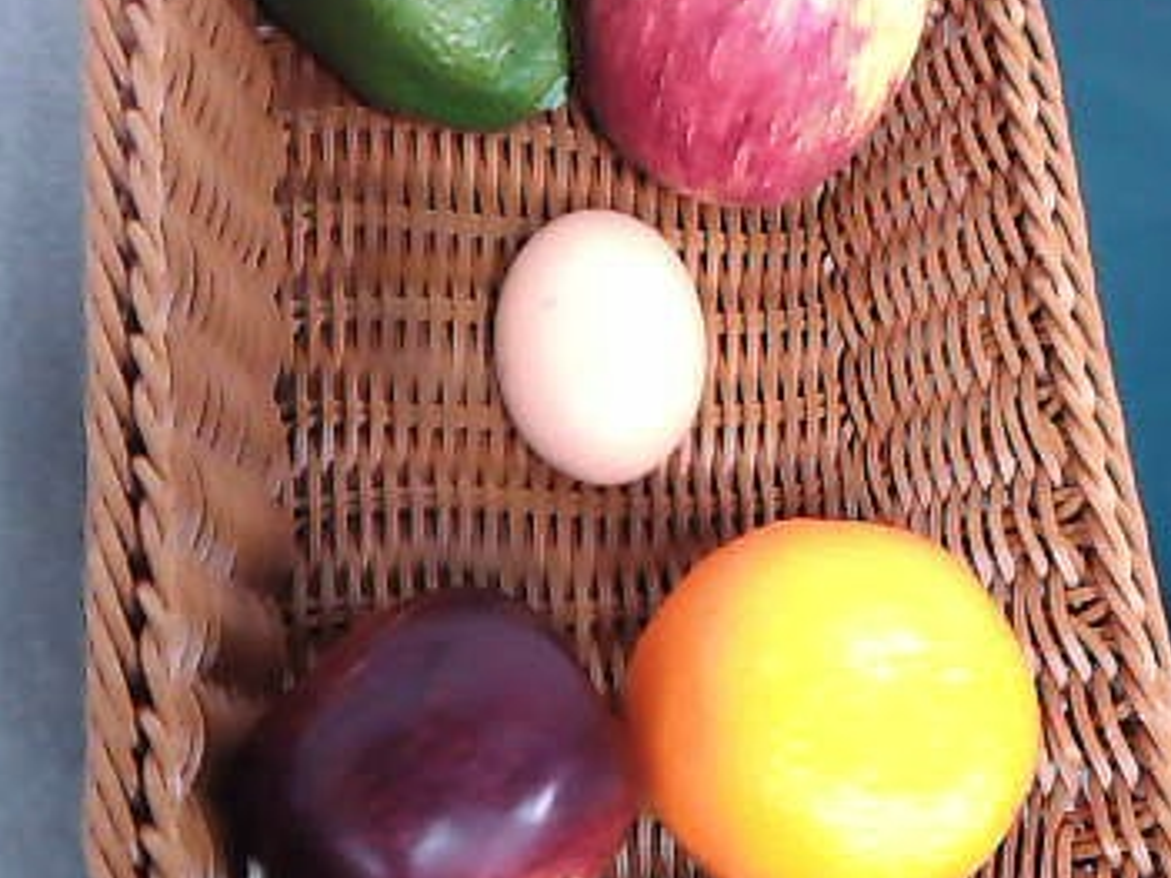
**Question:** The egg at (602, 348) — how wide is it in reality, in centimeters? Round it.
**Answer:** 4 cm

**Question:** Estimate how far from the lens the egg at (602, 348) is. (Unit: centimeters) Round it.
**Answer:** 30 cm.

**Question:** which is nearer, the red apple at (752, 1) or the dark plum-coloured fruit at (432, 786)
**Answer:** The dark plum-coloured fruit is nearer.

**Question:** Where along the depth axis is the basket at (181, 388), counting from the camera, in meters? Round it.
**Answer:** The basket at (181, 388) sits about 0.26 m away.

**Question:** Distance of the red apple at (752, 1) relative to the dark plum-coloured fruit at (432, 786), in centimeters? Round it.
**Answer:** I get 16 cm.

